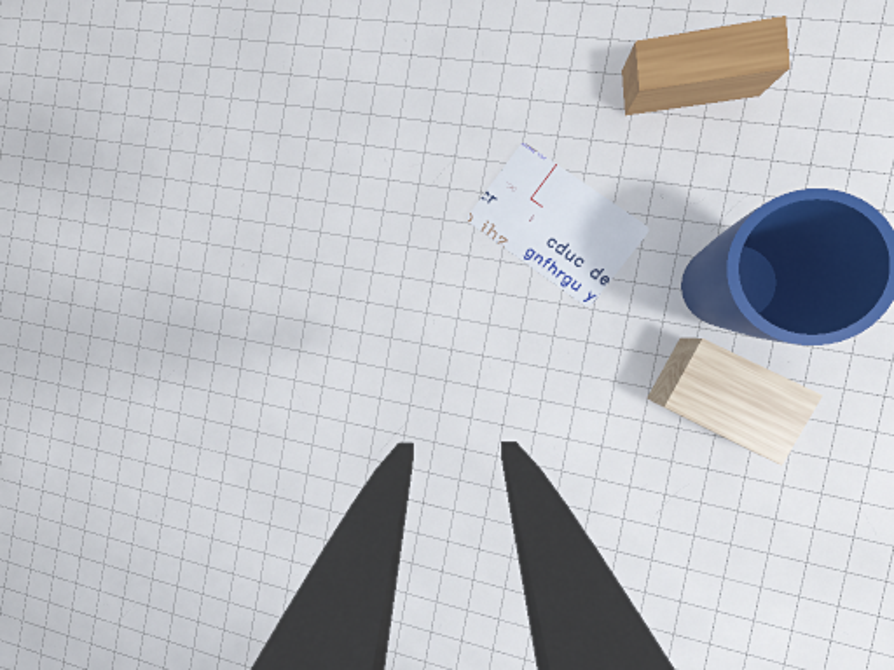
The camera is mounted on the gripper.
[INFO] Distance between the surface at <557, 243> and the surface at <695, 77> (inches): 3.9 inches
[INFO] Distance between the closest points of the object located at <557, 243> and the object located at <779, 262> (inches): 1.0 inches
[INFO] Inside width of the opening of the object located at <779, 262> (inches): 2.0 inches
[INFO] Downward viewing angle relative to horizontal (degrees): 82°
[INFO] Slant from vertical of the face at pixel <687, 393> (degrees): 90°
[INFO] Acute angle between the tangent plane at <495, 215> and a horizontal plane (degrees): 0°
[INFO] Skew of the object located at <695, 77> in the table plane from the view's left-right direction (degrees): 4°
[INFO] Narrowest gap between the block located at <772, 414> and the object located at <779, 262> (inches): 0.3 inches
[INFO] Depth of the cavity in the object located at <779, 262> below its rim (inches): 2.0 inches
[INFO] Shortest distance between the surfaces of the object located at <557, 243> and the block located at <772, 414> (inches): 1.9 inches
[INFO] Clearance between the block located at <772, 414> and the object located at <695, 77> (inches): 4.9 inches
